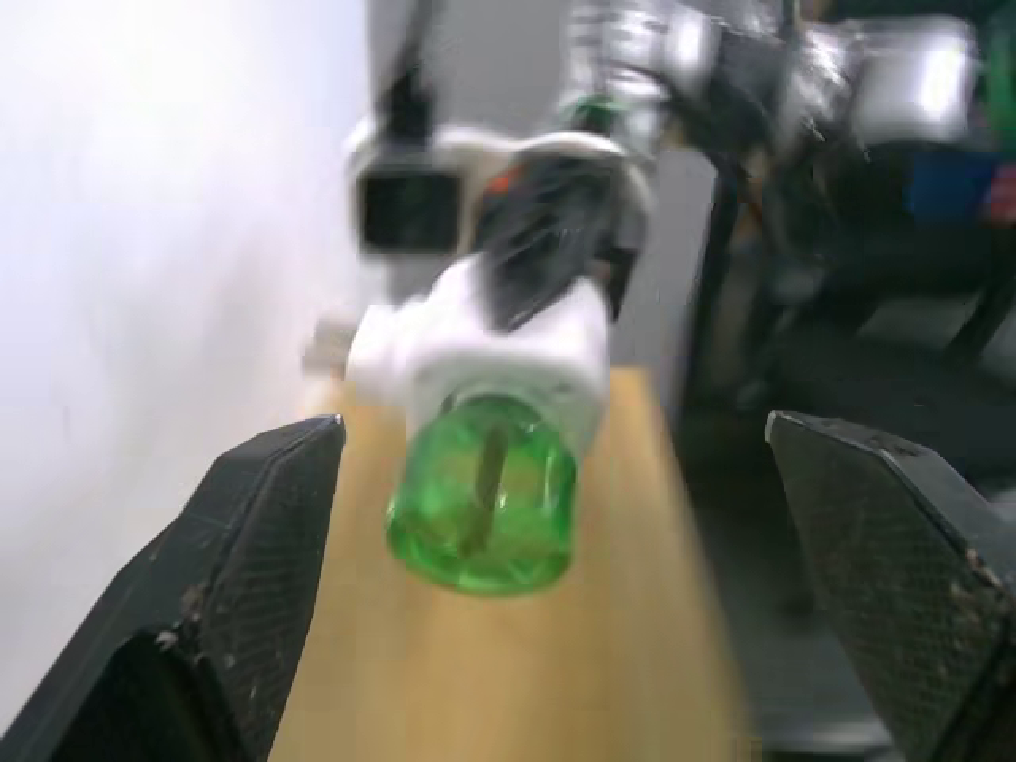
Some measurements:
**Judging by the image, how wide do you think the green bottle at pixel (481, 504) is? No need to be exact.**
0.04 m

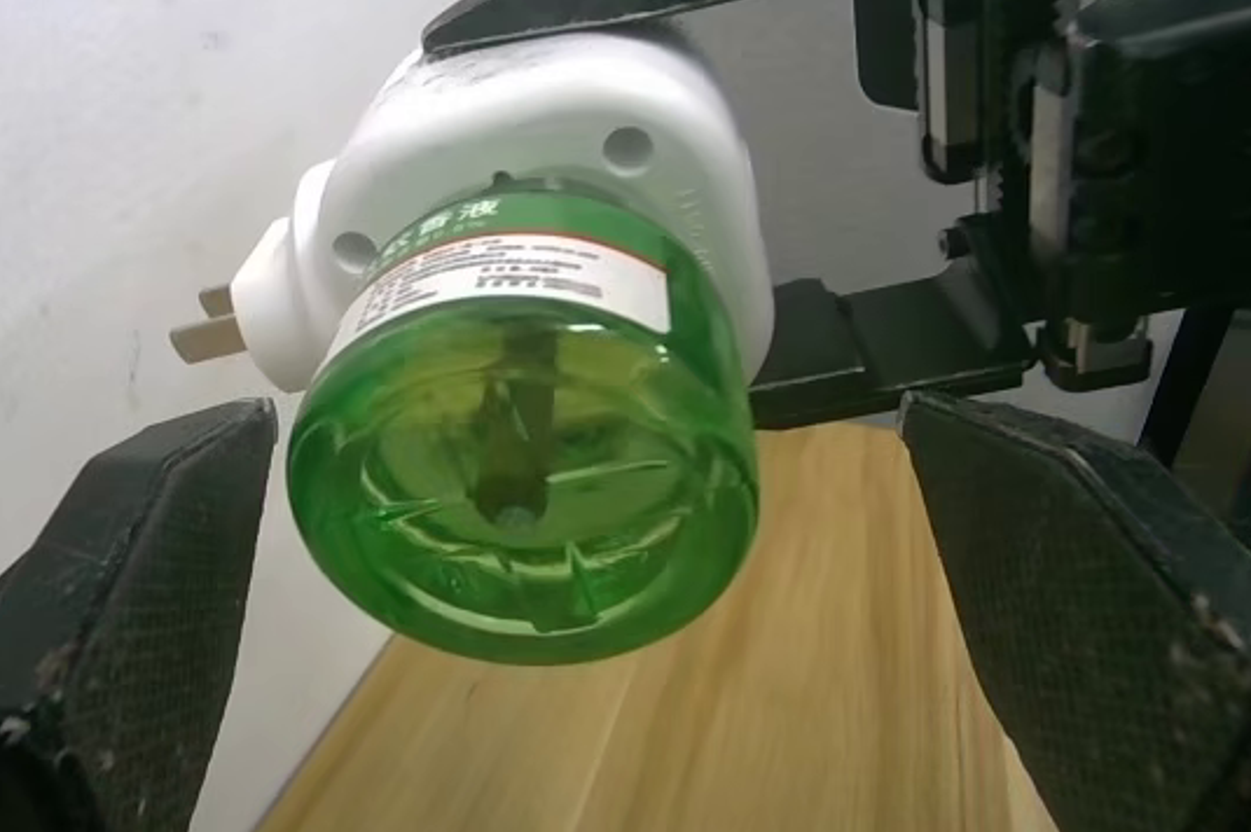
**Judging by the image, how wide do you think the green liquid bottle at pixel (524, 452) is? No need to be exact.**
0.04 m

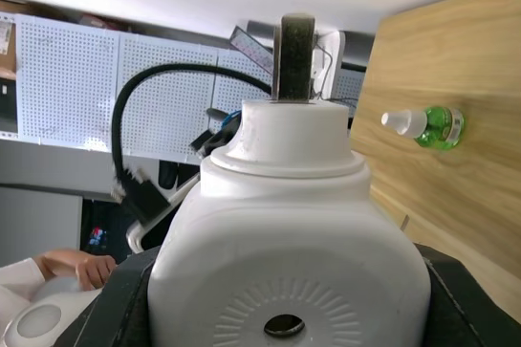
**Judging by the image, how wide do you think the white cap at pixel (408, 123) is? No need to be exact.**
0.03 m

